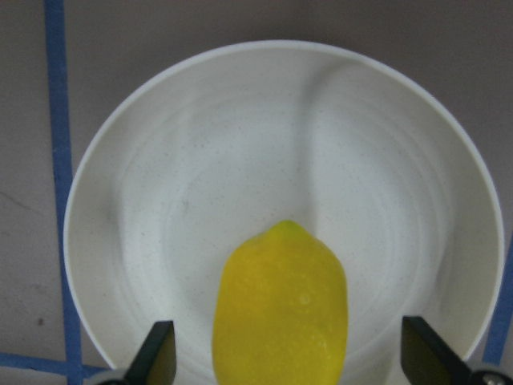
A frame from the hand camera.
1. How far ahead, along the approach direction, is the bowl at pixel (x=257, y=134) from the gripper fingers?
2.8 centimetres more.
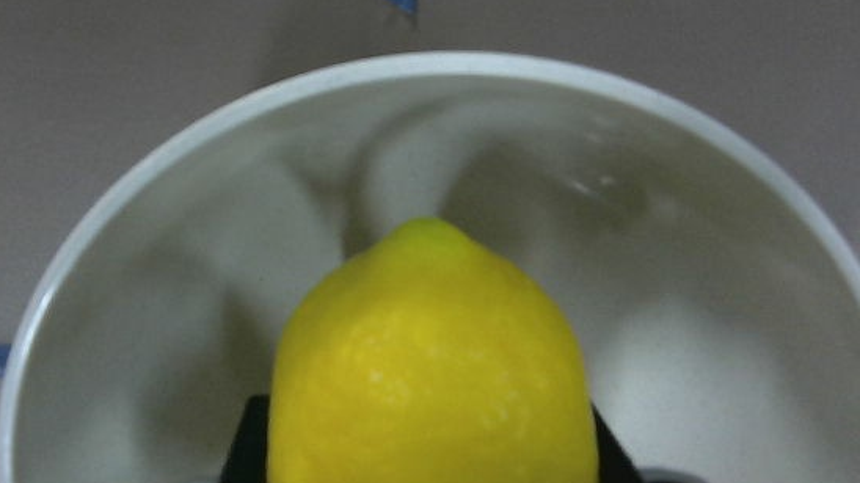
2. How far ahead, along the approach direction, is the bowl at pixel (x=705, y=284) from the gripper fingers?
2.8 centimetres more.
